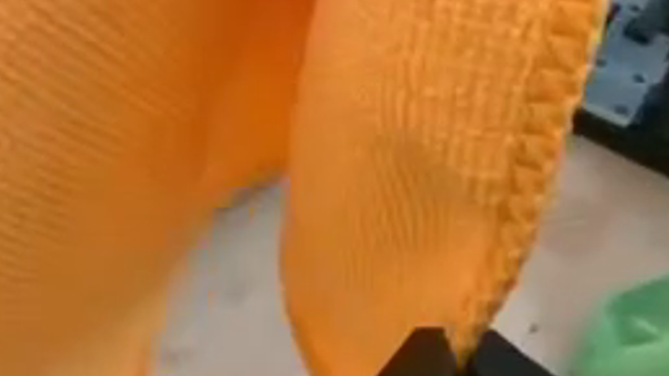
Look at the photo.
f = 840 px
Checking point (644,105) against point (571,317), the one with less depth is point (571,317).
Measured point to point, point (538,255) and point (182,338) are 0.205 m apart.
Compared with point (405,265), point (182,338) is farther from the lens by 0.262 m.
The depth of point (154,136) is 0.138 m.
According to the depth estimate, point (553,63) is 0.102 m from the camera.
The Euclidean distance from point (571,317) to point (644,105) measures 0.203 m.
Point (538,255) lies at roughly 0.467 m from the camera.
